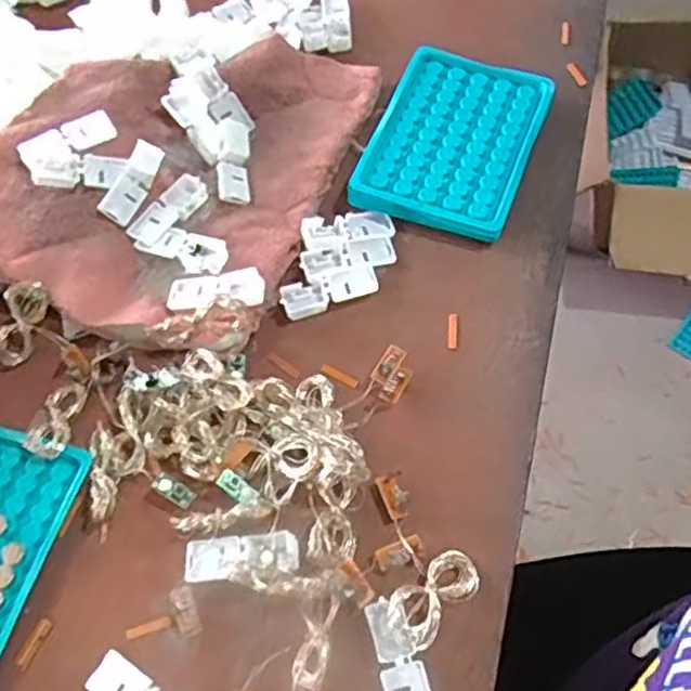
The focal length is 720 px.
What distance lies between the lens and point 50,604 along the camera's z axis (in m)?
0.359

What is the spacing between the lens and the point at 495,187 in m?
0.440

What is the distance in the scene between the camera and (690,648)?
301mm

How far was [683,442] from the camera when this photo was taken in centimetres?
110.2

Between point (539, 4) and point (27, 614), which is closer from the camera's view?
point (27, 614)

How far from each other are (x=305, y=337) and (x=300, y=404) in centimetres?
4.8

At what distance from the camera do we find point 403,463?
0.366 meters

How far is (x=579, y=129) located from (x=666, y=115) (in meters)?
0.983

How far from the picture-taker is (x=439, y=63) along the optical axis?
19.14 inches

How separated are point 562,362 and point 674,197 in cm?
30.4

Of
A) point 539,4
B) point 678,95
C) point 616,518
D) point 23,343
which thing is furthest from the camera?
point 678,95

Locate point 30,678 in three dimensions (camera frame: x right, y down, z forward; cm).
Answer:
(-15.0, 15.9, 34.4)

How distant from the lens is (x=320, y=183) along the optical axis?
1.497ft

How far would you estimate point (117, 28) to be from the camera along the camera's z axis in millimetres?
533

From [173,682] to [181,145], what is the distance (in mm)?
323

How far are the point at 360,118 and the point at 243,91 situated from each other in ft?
0.266

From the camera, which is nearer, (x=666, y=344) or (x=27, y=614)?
(x=27, y=614)

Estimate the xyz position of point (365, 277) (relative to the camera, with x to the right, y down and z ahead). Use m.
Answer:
(0.012, -0.040, 0.422)

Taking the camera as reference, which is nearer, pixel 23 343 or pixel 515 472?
pixel 515 472

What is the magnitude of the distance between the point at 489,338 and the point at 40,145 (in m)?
0.287

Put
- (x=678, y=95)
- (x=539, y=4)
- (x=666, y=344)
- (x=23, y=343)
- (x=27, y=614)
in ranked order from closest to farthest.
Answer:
1. (x=27, y=614)
2. (x=23, y=343)
3. (x=539, y=4)
4. (x=666, y=344)
5. (x=678, y=95)

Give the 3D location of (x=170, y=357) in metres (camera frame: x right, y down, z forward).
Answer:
(-0.102, 0.007, 0.421)

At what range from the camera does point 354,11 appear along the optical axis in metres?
0.537
